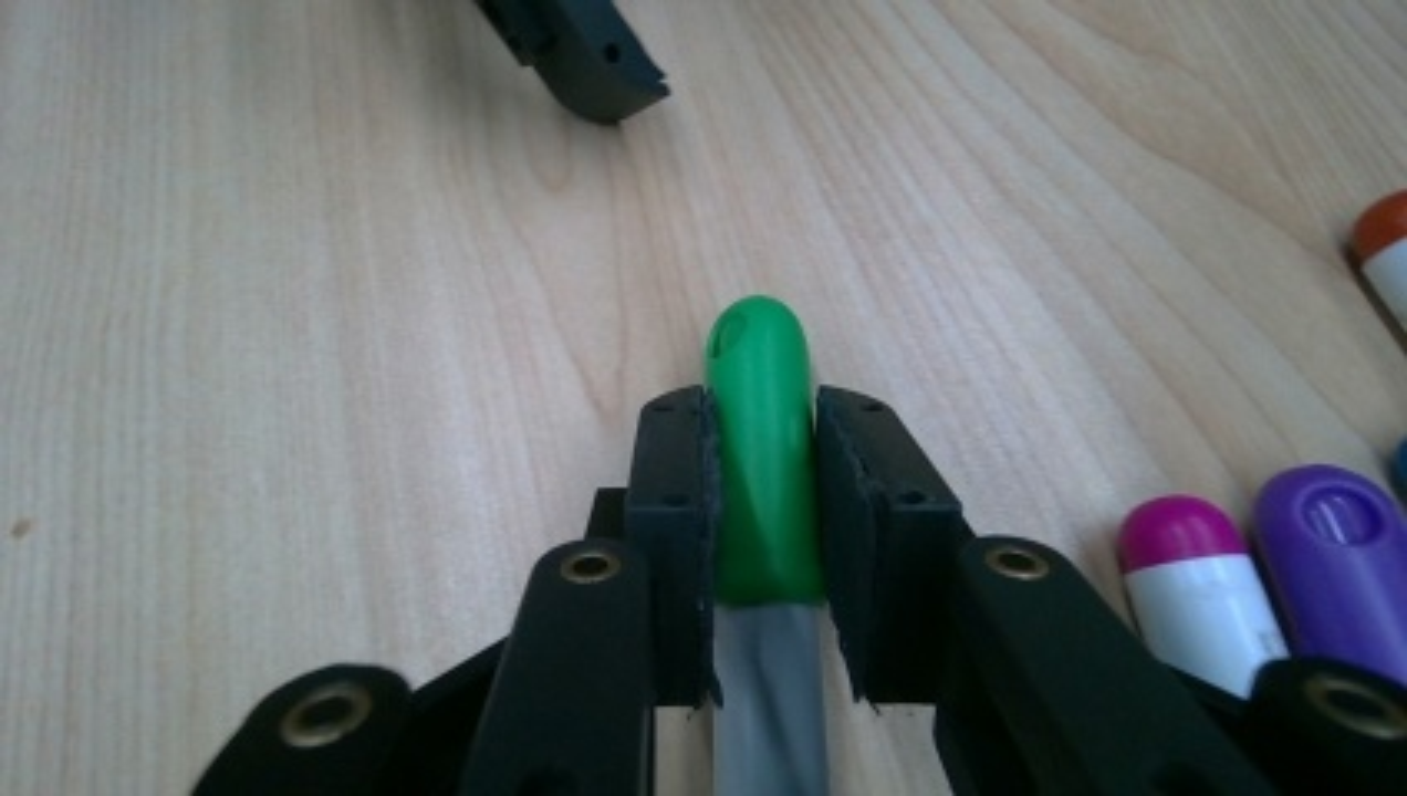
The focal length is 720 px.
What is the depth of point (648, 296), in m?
0.127
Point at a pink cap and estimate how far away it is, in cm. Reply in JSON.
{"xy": [1179, 529], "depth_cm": 9.8}
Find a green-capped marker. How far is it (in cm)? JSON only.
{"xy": [754, 356], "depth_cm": 9.2}
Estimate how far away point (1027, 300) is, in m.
0.127
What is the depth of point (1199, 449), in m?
0.116
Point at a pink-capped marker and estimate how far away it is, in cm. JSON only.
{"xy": [1209, 625], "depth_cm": 9.4}
